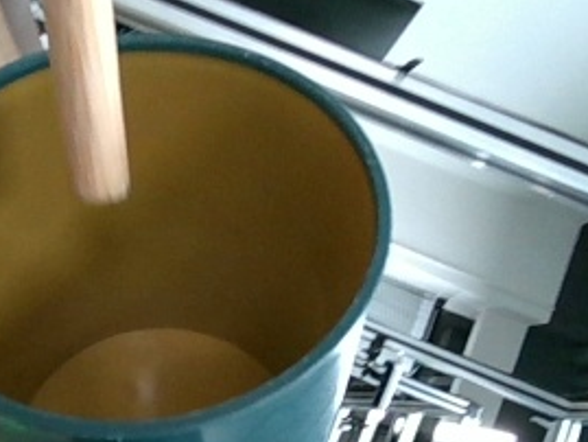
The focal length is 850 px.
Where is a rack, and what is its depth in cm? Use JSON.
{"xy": [254, 25], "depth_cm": 72.6}
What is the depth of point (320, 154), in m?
0.16
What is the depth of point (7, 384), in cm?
18.8
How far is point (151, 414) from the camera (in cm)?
20.3
